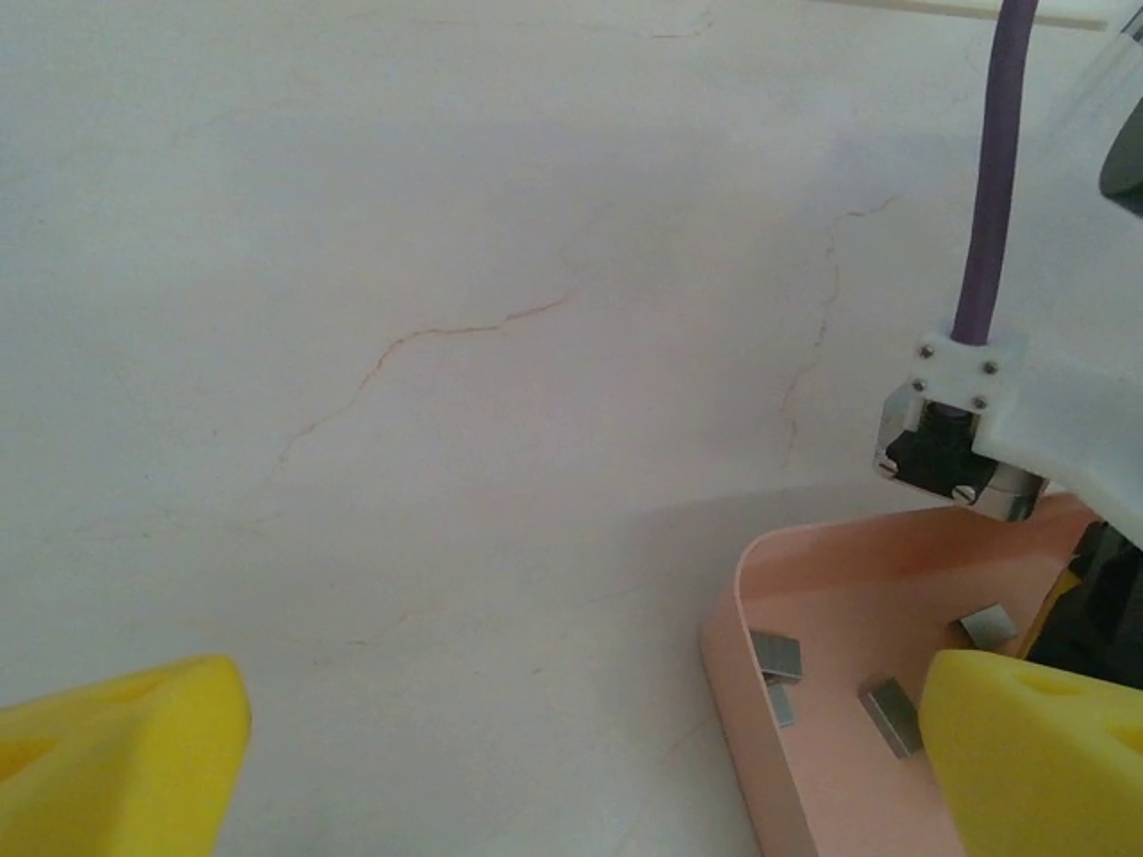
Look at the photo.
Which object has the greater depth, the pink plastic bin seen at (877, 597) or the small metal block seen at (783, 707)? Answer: the pink plastic bin
